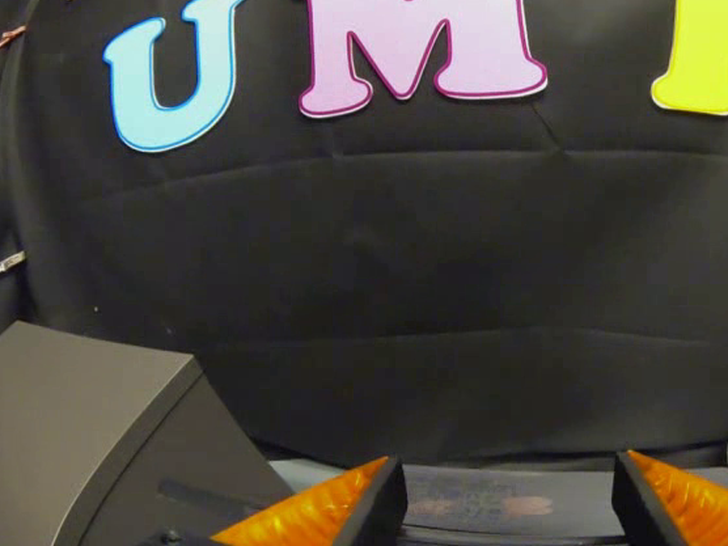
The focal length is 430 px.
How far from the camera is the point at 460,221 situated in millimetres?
631

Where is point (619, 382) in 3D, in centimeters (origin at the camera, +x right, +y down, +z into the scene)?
(48.9, 25.3, 70.6)

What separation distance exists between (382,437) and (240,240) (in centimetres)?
58.3

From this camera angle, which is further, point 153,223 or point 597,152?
point 153,223

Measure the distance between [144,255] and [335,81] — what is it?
21.23 inches

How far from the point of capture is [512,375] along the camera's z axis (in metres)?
0.75

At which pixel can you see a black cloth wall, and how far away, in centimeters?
[500, 261], 64.3 centimeters

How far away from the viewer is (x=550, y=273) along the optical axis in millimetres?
632

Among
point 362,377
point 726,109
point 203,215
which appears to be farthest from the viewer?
point 362,377

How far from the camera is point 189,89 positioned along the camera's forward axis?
626mm

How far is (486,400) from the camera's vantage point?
79.9cm

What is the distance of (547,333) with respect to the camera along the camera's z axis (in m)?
0.69

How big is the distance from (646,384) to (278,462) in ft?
3.43

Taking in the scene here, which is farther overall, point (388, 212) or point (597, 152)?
point (388, 212)

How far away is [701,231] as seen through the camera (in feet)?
1.72

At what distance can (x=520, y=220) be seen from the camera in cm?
60.5

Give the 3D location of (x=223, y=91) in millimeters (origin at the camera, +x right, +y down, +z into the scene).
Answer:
(-255, -328, 619)

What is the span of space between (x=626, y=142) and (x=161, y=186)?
0.78 metres
